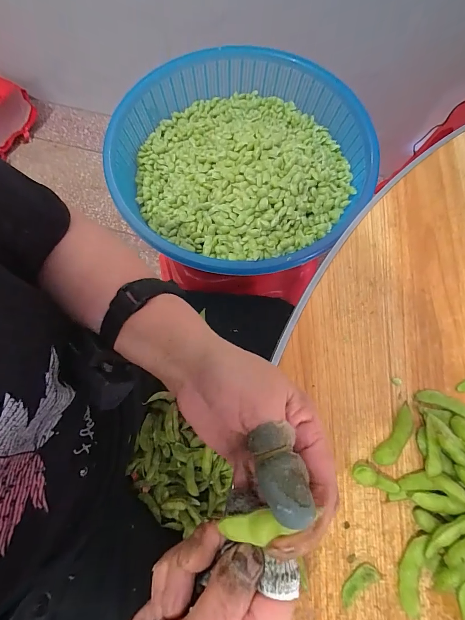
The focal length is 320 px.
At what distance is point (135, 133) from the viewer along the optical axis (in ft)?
1.726

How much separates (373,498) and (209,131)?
0.520 metres

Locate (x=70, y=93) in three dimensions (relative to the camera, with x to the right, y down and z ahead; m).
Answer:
(-0.609, -0.813, 1.152)

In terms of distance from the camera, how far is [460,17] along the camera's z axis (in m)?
1.000

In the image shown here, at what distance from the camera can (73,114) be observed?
116.3 cm

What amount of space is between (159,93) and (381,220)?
43.7 cm

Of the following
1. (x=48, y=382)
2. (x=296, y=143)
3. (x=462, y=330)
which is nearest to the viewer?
(x=48, y=382)

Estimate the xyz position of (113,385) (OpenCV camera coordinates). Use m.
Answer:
(-0.095, 0.059, 0.254)

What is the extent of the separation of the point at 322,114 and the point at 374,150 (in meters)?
0.136

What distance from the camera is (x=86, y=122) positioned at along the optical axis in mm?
1168

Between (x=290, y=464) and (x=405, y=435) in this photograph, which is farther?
(x=405, y=435)

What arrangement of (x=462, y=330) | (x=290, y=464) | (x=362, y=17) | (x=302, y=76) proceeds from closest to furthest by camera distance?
(x=290, y=464), (x=462, y=330), (x=302, y=76), (x=362, y=17)

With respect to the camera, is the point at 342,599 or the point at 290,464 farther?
the point at 342,599

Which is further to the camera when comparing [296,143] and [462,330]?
[296,143]

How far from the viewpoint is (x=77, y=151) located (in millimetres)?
1128

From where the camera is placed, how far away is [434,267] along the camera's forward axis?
0.301 metres

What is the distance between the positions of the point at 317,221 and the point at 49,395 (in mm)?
404

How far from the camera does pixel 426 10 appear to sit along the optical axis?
38.62 inches

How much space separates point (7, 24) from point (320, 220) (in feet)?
4.416

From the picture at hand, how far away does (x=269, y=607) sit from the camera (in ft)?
0.549

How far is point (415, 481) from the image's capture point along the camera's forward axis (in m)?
0.250

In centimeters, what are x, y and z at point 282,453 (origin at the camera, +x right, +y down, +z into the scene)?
(2.5, 7.3, 17.0)

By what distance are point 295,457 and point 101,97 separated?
4.584ft
